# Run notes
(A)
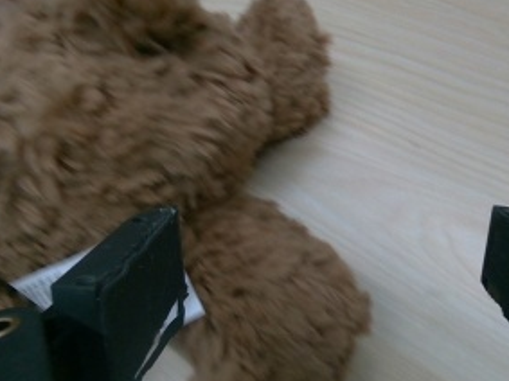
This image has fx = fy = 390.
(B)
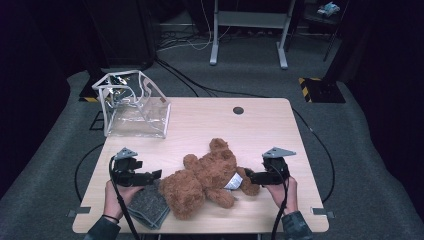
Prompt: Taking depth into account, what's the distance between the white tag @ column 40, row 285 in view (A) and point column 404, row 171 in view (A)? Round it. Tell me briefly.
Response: Around 7 inches.

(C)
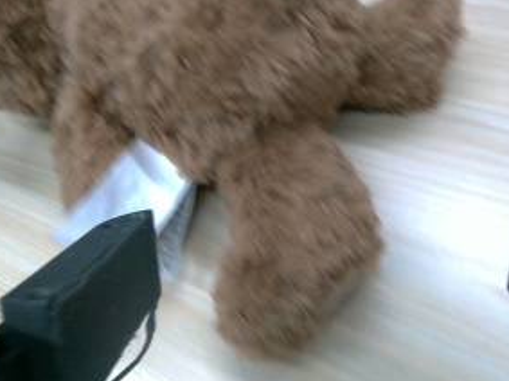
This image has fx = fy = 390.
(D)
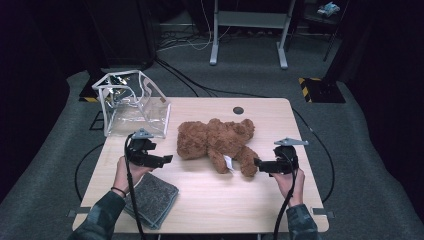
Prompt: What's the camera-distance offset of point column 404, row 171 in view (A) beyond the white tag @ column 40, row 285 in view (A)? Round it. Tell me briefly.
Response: Estimated 2 inches.

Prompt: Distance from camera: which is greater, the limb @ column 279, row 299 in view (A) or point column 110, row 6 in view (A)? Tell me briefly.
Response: Point column 110, row 6 in view (A), by depth.

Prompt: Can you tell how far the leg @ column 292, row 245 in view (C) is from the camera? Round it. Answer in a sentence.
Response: I'd say 6 inches.

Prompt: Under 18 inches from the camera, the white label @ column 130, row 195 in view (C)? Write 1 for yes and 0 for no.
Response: 1

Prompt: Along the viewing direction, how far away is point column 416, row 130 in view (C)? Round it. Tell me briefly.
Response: Roughly 9 inches from the viewpoint.

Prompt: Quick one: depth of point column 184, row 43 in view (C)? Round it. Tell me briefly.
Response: Somewhere near 7 inches.

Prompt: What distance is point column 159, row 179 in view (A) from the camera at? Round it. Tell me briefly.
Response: Close to 7 inches.

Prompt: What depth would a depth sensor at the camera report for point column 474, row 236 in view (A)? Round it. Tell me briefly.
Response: About 7 inches from the camera.

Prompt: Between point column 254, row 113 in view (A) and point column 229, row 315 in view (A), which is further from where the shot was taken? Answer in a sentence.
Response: The more distant is point column 254, row 113 in view (A).

